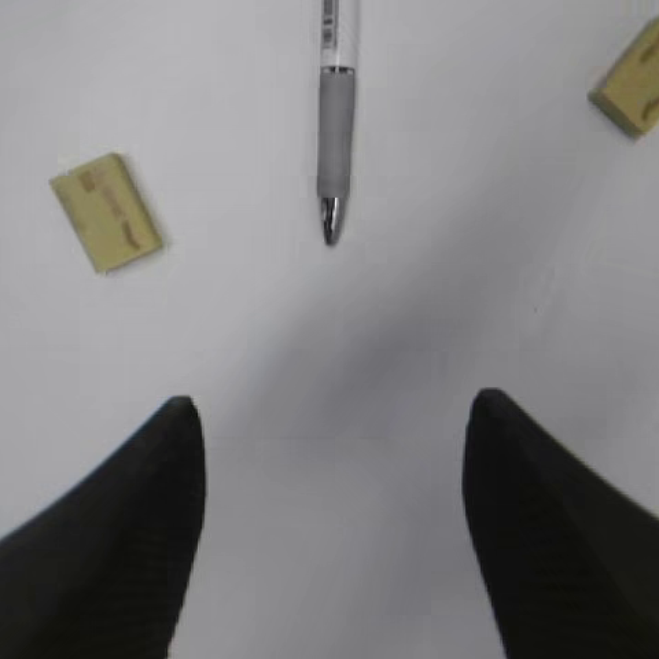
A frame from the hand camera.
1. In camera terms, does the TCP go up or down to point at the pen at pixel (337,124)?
Up
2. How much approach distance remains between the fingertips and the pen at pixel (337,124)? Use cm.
About 12.0 centimetres
